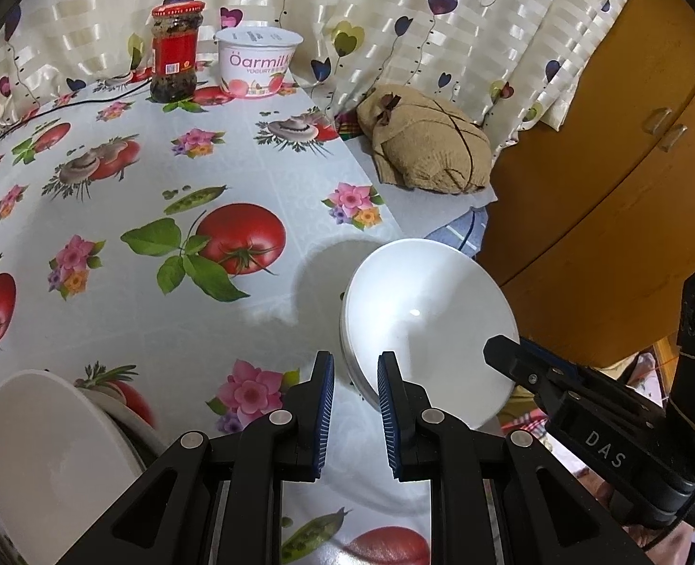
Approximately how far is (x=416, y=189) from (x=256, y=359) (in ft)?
1.528

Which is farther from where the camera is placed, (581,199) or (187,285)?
(581,199)

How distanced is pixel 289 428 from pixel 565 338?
92.1 centimetres

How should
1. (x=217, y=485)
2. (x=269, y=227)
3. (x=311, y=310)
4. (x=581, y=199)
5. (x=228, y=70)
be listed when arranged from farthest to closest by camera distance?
(x=581, y=199) → (x=228, y=70) → (x=269, y=227) → (x=311, y=310) → (x=217, y=485)

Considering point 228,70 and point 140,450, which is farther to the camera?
point 228,70

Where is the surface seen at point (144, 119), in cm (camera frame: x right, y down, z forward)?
(-24.1, -19.4, 24.4)

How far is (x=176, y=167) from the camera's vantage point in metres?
0.220

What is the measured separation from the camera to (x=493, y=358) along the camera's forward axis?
0.481 feet

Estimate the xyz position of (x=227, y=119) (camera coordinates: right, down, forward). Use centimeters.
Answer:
(-13.7, -18.5, 27.5)

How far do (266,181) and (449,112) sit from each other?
47.4 centimetres

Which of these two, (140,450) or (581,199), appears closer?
(140,450)

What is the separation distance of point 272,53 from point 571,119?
2.401 feet

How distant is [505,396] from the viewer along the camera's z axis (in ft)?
0.444

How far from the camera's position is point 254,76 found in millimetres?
280

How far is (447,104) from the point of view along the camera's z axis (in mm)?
537

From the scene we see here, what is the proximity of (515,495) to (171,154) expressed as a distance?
327mm

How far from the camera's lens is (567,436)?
0.072 m

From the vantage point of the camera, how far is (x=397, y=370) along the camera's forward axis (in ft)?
0.333

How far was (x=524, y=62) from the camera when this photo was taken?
448 millimetres

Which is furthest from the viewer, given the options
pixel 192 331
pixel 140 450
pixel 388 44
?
pixel 388 44

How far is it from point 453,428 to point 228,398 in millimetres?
128

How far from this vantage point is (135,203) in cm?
18.9

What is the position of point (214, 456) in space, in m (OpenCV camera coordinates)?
(-0.037, 0.048, 0.064)
